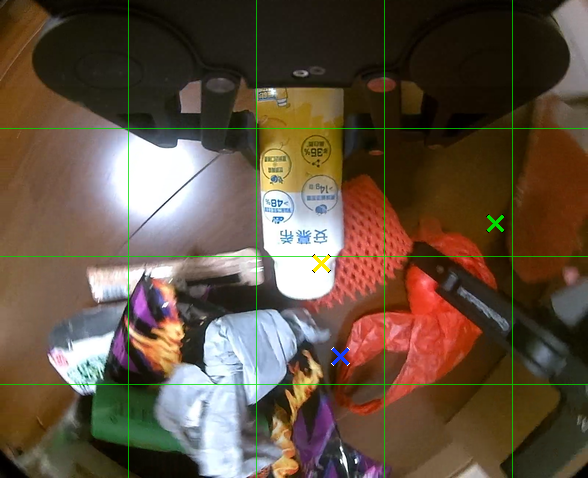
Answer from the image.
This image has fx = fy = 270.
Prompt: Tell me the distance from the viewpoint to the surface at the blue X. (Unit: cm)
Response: 23.7

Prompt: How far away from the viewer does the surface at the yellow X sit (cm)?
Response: 13.9

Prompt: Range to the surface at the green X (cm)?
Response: 25.0

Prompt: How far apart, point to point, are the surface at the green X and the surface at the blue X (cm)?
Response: 22.3

